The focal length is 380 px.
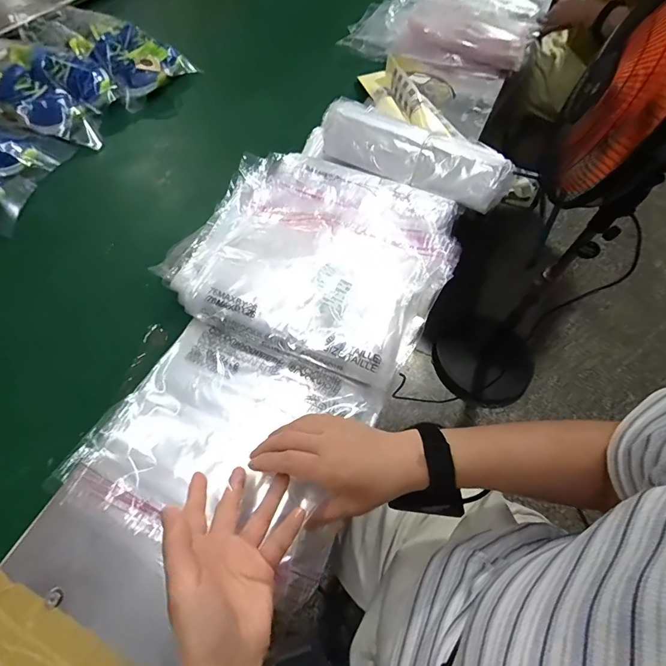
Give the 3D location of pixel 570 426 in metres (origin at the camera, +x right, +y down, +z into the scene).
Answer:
(0.220, 0.086, 0.352)

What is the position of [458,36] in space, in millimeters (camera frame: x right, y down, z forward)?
(280, -665, 852)

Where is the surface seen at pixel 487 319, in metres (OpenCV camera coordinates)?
(0.579, -0.051, 1.423)

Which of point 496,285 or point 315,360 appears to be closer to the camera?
point 315,360

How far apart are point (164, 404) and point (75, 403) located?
11.58 inches

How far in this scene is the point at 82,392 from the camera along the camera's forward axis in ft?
2.028

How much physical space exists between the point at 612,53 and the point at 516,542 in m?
0.686

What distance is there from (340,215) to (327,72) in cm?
55.3

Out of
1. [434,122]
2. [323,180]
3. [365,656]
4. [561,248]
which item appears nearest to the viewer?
[365,656]

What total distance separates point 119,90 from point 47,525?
74.8cm

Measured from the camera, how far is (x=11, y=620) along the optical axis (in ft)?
1.081

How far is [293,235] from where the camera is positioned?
1.665ft

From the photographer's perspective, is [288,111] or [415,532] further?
[288,111]

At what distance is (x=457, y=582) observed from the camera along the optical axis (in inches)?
14.41

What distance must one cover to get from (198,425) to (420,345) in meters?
1.027

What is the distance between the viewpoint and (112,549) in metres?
0.359

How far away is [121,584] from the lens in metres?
0.346

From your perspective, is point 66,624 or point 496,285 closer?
point 66,624

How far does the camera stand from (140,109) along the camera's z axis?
29.44 inches

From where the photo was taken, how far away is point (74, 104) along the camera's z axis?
68.4 cm

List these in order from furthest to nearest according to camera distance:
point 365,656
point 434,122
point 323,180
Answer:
1. point 434,122
2. point 323,180
3. point 365,656

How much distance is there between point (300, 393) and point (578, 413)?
47.82 inches

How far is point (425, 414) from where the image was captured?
118.4 cm
